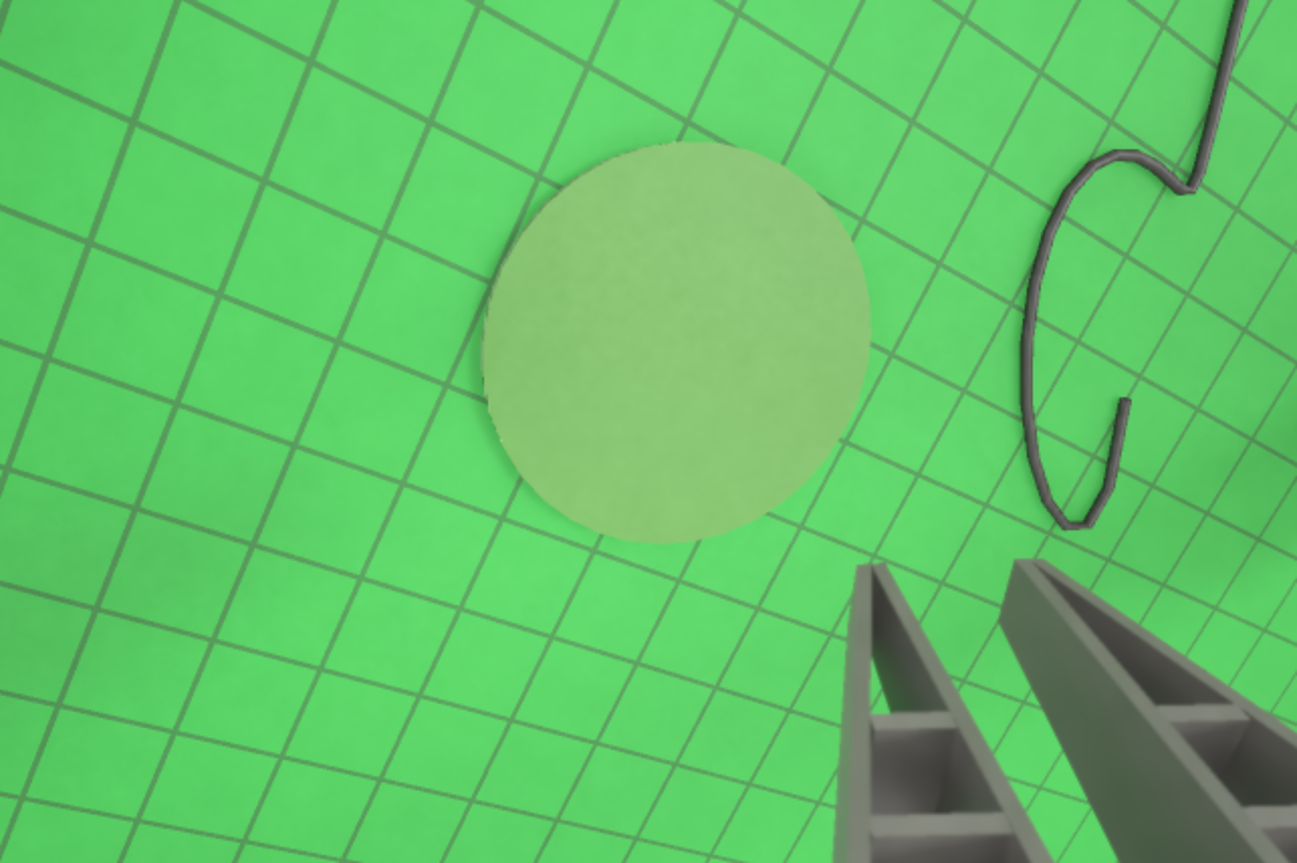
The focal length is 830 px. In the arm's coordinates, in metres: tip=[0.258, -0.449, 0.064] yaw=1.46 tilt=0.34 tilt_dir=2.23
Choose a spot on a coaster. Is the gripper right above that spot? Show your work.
Coaster: pixel (676, 341)
Going straight down, the gripper lands at: (662, 383)
Gap right in the picture ≈ 0.003 m
Gap up in the picture ≈ 0.010 m
Picture right, in the arm's axes = (cos(yaw), sin(yaw)) = (cos(1.46), sin(1.46)) = (0.111, 0.994)
Picture up, in the arm's axes = (-sin(yaw), cos(yaw)) = (-0.994, 0.111)
Move = gap right * picture right + gap up * picture up = 0.003 * (0.111, 0.994) + 0.010 * (-0.994, 0.111) = (-0.010, 0.004) m
New position = tip + move = (0.258, -0.449) + (-0.010, 0.004) = (0.248, -0.445) m
Length of the move = sqrt((-0.010)^2 + 0.004^2) = 0.011 m
Lined up (within 0.02 m)? 0.011 < 0.02, so yes
